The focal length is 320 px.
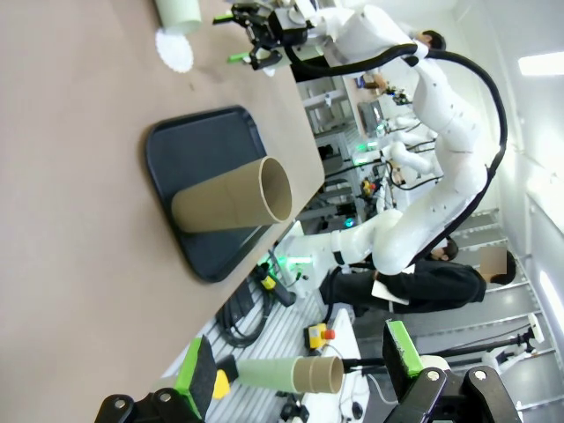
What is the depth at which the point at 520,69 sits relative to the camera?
2.53m

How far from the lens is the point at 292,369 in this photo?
2.202 feet

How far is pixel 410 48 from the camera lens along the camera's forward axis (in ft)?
1.45

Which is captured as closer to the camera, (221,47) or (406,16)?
(221,47)

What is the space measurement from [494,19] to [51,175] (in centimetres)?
435.4

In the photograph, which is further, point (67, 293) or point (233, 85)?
point (233, 85)

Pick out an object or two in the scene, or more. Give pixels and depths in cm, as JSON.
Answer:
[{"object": "brown cup", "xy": [233, 201], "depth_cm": 37.0}]

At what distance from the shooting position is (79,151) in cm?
29.8

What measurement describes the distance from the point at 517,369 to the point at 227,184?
139.12 inches

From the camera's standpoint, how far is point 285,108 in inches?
33.10

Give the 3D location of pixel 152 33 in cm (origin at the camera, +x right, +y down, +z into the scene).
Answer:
(-21.1, -30.7, 40.2)

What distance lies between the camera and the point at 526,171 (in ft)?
10.04

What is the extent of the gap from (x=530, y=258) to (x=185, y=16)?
14.487 feet

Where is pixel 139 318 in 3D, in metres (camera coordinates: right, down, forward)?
(-0.181, 0.108, 0.350)

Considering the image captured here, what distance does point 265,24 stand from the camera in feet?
1.57

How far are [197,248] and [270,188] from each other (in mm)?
146

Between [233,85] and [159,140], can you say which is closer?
[159,140]

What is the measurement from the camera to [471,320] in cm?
319.1
